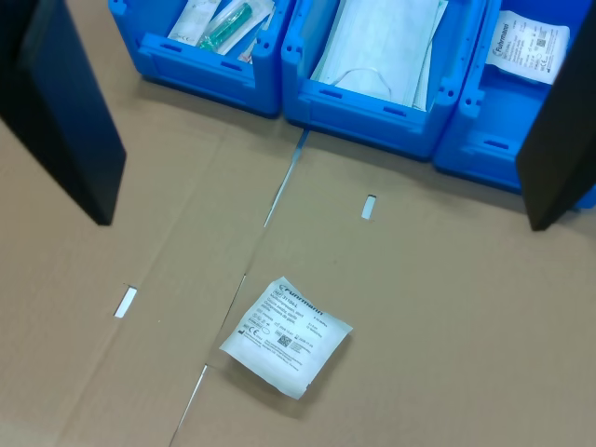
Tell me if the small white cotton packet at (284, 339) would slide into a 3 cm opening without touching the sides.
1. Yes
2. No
2.
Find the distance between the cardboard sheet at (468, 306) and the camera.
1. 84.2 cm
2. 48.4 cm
2.
